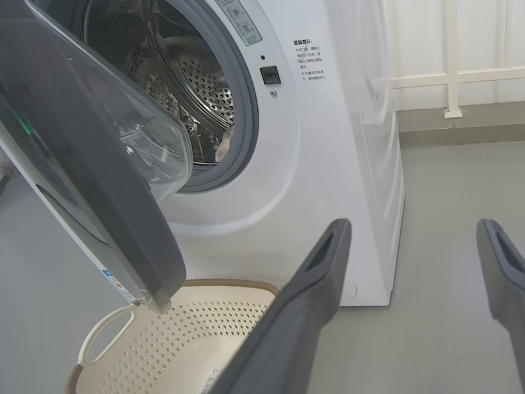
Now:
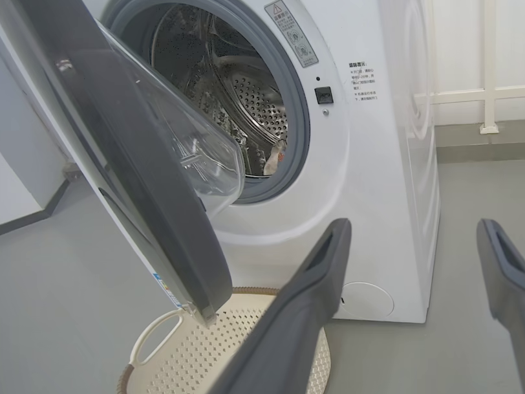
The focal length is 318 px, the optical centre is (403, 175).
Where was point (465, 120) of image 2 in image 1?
[430, 104]
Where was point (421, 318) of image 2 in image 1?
[384, 301]
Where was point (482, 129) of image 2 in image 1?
[446, 114]
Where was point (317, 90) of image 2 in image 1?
[263, 70]
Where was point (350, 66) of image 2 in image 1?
[294, 43]
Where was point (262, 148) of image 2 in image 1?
[216, 134]
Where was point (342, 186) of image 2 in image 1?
[295, 170]
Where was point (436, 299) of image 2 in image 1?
[399, 282]
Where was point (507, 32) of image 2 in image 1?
[469, 16]
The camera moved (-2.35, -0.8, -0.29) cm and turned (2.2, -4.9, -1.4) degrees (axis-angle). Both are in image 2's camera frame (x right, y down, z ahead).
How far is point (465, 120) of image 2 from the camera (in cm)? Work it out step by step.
Match in image 1: (430, 104)
Lens distortion: small
Without the rotation = (430, 104) rotated by (-2.2, 4.9, 1.4) degrees = (459, 117)
Disparity in x = 459 - 465 = -6 px, too small to triangulate
Estimated depth ~ 117.0 cm
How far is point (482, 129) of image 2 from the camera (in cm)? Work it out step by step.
Match in image 1: (446, 114)
Lens distortion: small
Without the rotation = (446, 114) rotated by (-2.2, 4.9, 1.4) degrees = (475, 127)
Disparity in x = 475 - 482 = -7 px, too small to triangulate
Estimated depth ~ 111.9 cm
